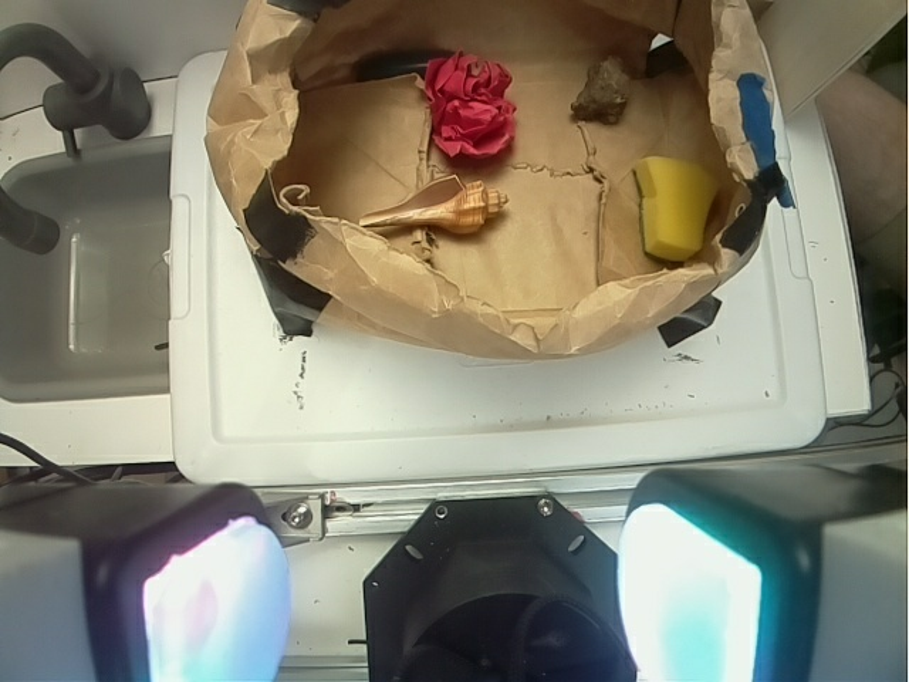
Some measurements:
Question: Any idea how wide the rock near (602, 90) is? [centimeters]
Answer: About 2.7 cm, judging by the image.

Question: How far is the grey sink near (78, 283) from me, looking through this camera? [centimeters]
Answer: Roughly 34.8 cm.

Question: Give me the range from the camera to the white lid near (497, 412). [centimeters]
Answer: Somewhere near 27.8 cm.

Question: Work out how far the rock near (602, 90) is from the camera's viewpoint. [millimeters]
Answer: I'd say 272 mm.

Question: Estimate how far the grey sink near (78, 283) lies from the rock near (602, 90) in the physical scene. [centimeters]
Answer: approx 39.9 cm

